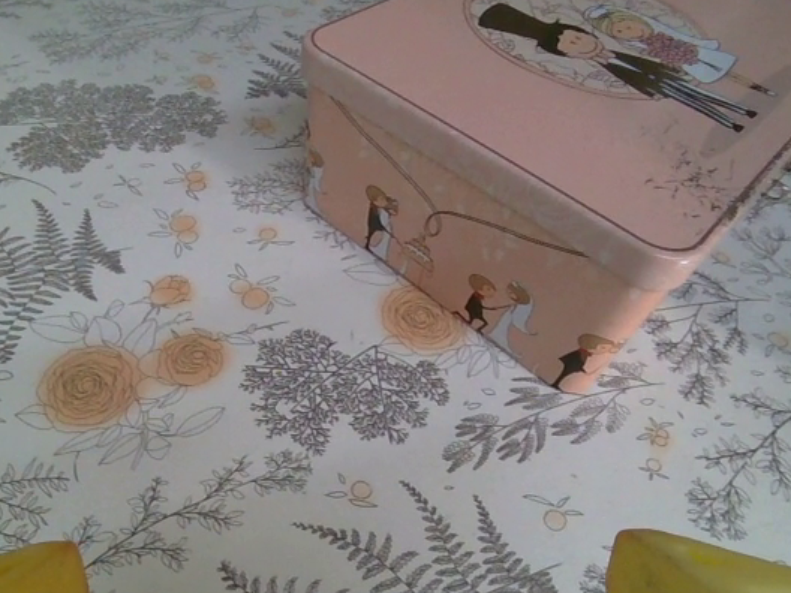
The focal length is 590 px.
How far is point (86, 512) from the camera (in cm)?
20.6
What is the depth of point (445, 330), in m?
0.27
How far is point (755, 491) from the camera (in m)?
0.23
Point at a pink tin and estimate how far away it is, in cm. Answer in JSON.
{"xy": [555, 156], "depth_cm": 20.7}
